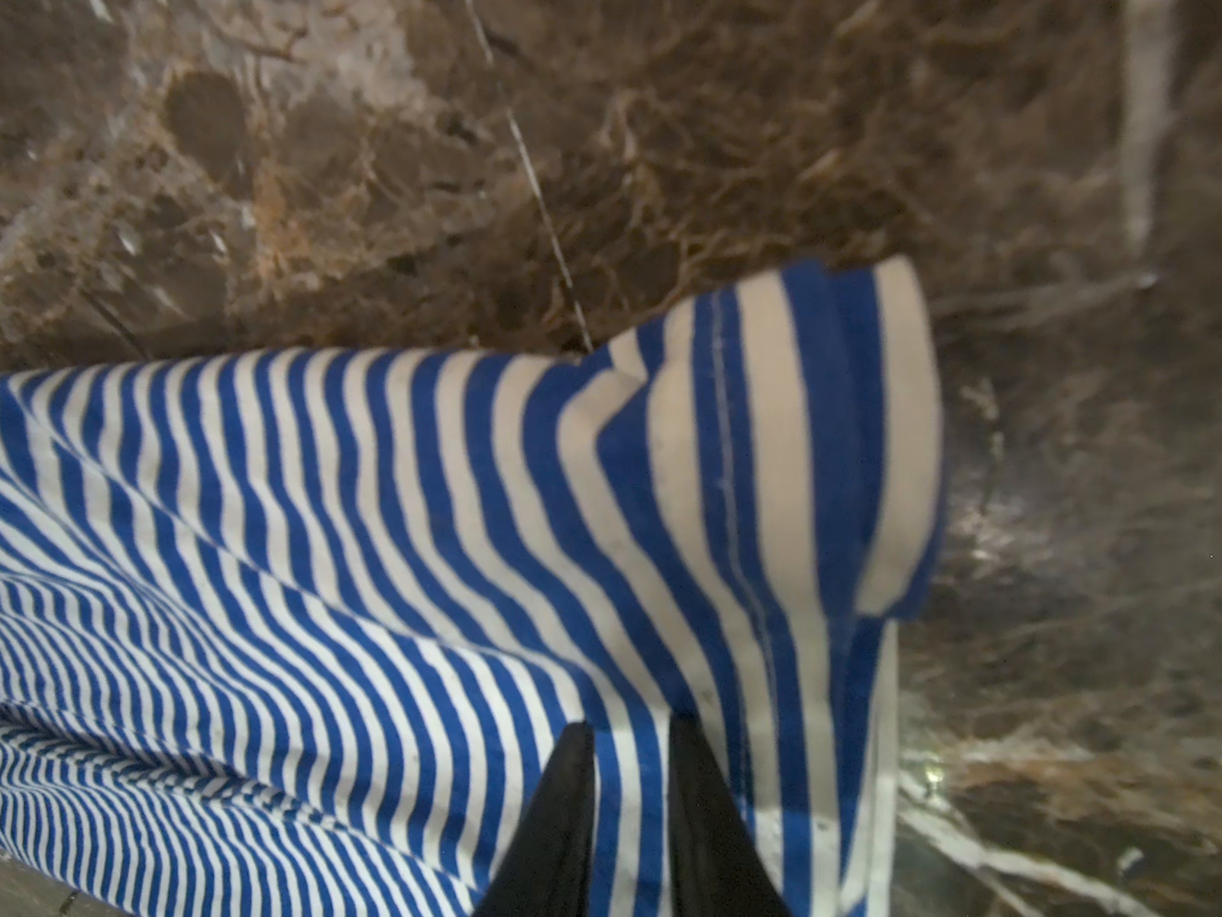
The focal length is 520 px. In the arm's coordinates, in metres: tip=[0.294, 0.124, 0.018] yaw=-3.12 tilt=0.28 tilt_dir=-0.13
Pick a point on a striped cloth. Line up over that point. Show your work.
Striped cloth: pixel (277, 590)
Spot straight below the gripper: (634, 745)
Gap right in the image: about -0.081 m
Gap up in the image: about 0.016 m
Image right, in the arm's axes = (cos(yaw), sin(yaw)) = (cos(-3.12), sin(-3.12)) = (-1.000, -0.022)
Image up, in the arm's axes = (-sin(yaw), cos(yaw)) = (0.022, -1.000)
Move = gap right * image right + gap up * image up = -0.081 * (-1.000, -0.022) + 0.016 * (0.022, -1.000) = (0.081, -0.014) m
Goal = tip + move = (0.294, 0.124) + (0.081, -0.014) = (0.375, 0.110) m
Length of the move = sqrt(0.081^2 + (-0.014)^2) = 0.082 m
Lined up before the move (within 0.02 m)? 0.082 >= 0.02, so no
